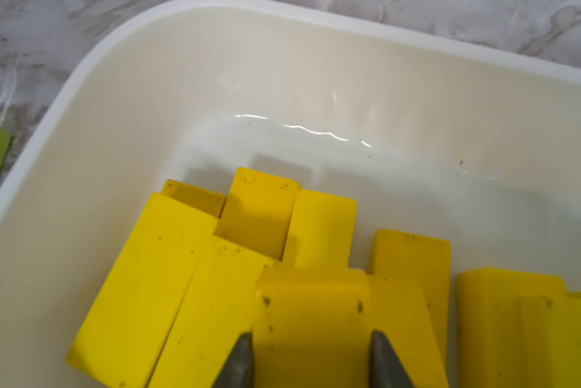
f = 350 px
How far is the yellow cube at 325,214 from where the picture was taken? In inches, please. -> That's 5.2 inches.
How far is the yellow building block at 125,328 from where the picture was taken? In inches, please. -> That's 4.6 inches.
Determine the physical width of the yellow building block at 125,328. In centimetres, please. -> Roughly 2.8 centimetres.
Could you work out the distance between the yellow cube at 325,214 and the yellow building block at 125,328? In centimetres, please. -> About 7.7 centimetres, straight-line.
